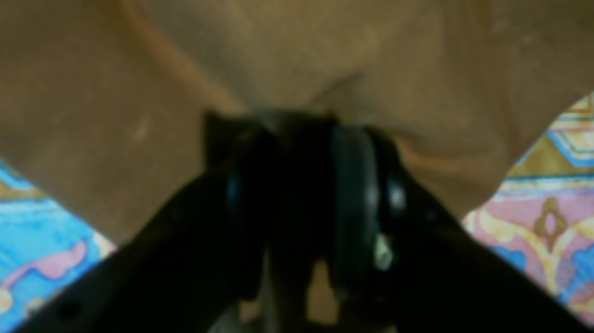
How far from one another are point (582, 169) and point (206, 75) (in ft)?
0.46

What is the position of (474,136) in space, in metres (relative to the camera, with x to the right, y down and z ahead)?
(0.056, -0.010, 0.126)

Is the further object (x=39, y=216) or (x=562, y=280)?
(x=562, y=280)

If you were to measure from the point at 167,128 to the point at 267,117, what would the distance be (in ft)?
0.09

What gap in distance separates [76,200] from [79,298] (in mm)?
56

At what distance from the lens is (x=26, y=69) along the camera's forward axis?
10.4 centimetres

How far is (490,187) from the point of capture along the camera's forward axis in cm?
13.2

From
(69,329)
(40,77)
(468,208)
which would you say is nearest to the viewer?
(69,329)

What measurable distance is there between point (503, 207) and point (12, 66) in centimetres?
15.5

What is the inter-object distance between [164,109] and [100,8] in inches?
1.15

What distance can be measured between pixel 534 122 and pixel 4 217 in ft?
0.54

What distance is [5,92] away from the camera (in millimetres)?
103

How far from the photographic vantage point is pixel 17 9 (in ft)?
0.34

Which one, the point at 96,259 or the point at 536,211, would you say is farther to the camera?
the point at 536,211

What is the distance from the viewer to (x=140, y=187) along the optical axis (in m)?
0.11

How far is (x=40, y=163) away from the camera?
10.8 centimetres

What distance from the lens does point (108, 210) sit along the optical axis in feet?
0.36

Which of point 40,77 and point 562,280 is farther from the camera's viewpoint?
point 562,280

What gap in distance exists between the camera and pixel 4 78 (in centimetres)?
10.3

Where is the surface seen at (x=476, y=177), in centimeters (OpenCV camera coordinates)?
(5.8, 0.4, 13.0)

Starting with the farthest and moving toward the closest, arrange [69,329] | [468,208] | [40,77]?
[468,208] > [40,77] > [69,329]

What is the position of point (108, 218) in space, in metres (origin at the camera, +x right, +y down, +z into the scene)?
(-0.050, 0.014, 0.111)

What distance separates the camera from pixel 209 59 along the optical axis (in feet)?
0.38
